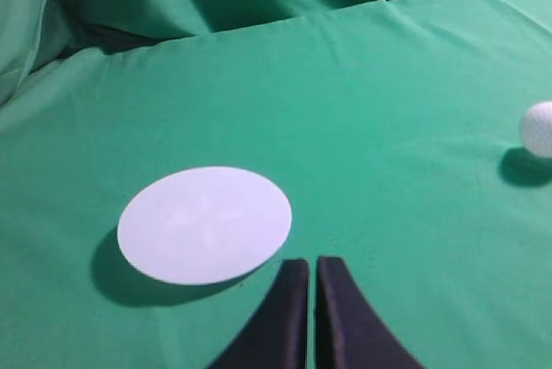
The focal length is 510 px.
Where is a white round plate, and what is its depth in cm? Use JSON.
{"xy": [202, 226], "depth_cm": 35.8}
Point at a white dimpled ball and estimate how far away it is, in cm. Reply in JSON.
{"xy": [550, 128], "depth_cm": 35.5}
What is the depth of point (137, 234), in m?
0.349
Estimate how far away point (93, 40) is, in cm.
70.1
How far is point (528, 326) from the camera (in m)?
0.265
